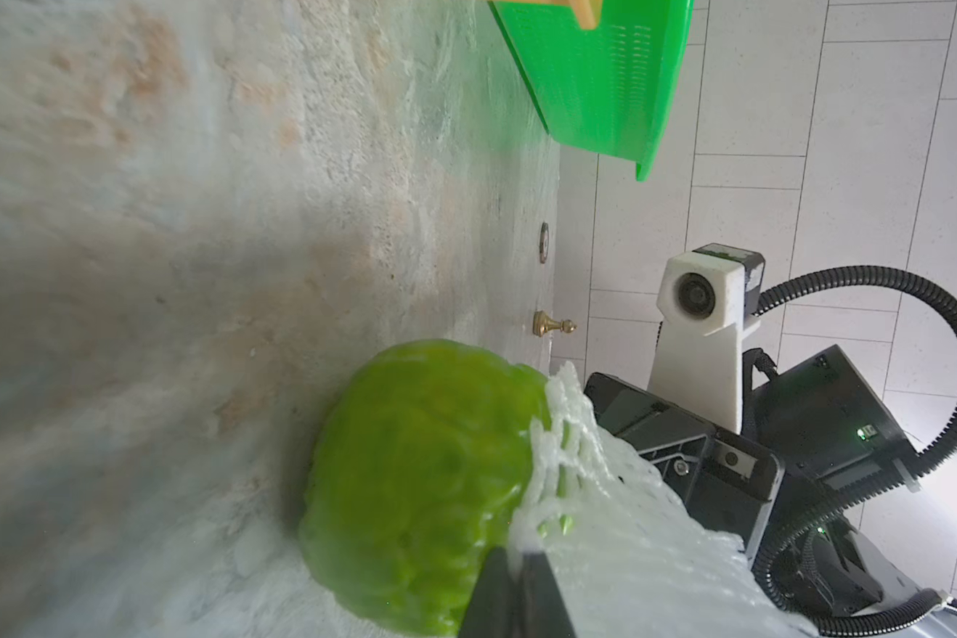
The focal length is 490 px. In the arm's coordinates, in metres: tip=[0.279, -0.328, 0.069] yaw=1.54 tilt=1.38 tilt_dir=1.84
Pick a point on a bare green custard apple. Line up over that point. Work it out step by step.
Bare green custard apple: at (422, 454)
Going straight down, the gripper lands at: (371, 538)
Error right in the picture ≈ 0.012 m
Error up in the picture ≈ 0.012 m
Picture right, in the arm's axes = (cos(yaw), sin(yaw)) = (cos(1.54), sin(1.54)) = (0.031, 1.000)
Picture up, in the arm's axes = (-sin(yaw), cos(yaw)) = (-1.000, 0.031)
Move = error right × picture right + error up × picture up = 0.012 × (0.031, 1.000) + 0.012 × (-1.000, 0.031) = (-0.012, 0.012) m
Goal = tip + move = (0.279, -0.328) + (-0.012, 0.012) = (0.267, -0.316) m
Distance to move = √((-0.012)² + 0.012²) = 0.017 m
Lined up before moving (within 0.02 m)? 0.017 < 0.02, so yes
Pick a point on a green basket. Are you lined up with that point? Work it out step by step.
Green basket: at (602, 76)
Going straight down, the gripper lands at: (371, 538)
Error right in the picture ≈ 0.217 m
Error up in the picture ≈ 0.128 m
Picture right, in the arm's axes = (cos(yaw), sin(yaw)) = (cos(1.54), sin(1.54)) = (0.031, 1.000)
Picture up, in the arm's axes = (-sin(yaw), cos(yaw)) = (-1.000, 0.031)
Move = error right × picture right + error up × picture up = 0.217 × (0.031, 1.000) + 0.128 × (-1.000, 0.031) = (-0.121, 0.221) m
Goal = tip + move = (0.279, -0.328) + (-0.121, 0.221) = (0.158, -0.107) m
Distance to move = √((-0.121)² + 0.221²) = 0.252 m
Lined up (within 0.02 m)? 0.252 ≥ 0.02, so no
